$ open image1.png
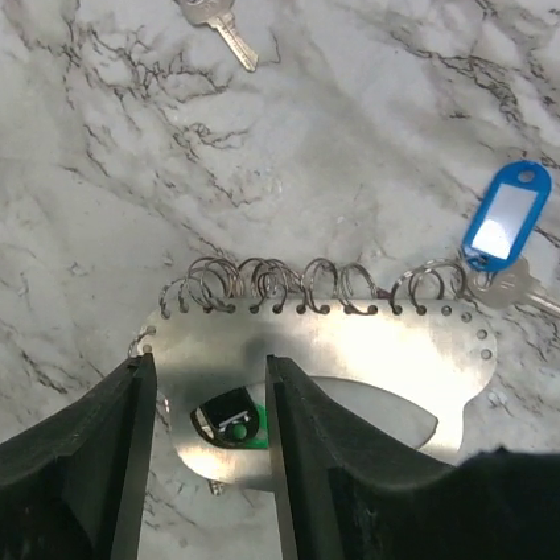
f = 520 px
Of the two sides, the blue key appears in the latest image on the right.
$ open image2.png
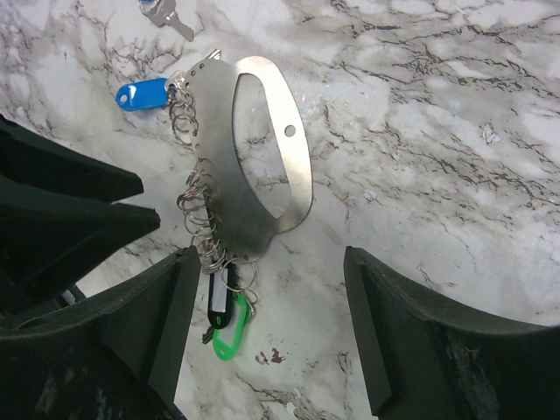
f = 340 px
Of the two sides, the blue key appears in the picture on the left.
